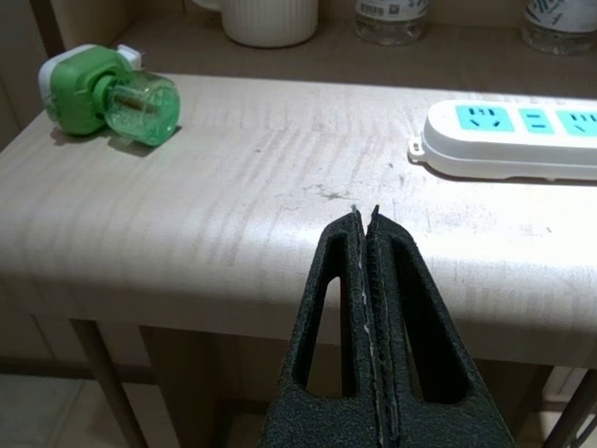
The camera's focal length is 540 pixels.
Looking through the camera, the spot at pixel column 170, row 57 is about 50 centimeters away.
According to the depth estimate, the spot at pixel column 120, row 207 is 33 centimeters from the camera.
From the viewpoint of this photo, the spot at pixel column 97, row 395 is 103 centimeters away.
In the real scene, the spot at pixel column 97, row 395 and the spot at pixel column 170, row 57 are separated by 76 centimeters, point to point.
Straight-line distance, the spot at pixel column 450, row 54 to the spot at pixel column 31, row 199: 38 centimeters.
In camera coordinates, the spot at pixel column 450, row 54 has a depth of 50 centimeters.
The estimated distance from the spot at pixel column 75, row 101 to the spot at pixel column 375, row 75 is 24 centimeters.
